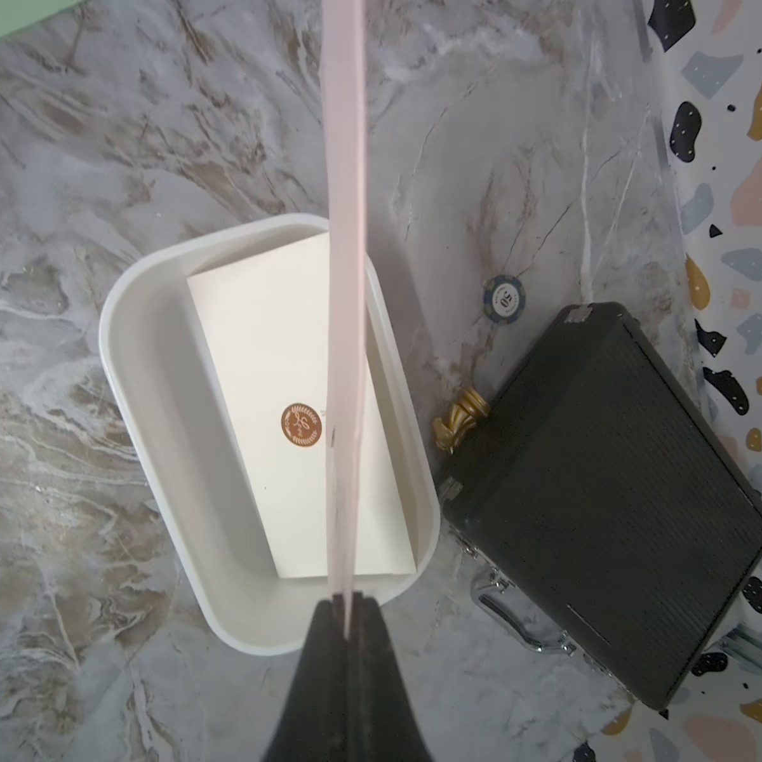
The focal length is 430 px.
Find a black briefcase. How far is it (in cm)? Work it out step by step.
Location: (606, 494)
Endpoints: (531, 601), (698, 412)
Span in the image = √((698 − 531)² + (601 − 412)²) = 252 px
True span ≈ 20.3 cm
Distance = focal length × true span / span in the image = 430 × 20.3 / 252 = 34.6 cm
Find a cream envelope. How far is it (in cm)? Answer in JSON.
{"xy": [275, 343], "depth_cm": 28.0}
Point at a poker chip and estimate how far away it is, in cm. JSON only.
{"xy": [504, 300], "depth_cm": 36.5}
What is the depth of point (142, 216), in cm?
28.4
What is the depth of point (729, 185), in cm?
37.6
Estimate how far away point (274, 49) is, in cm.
29.6
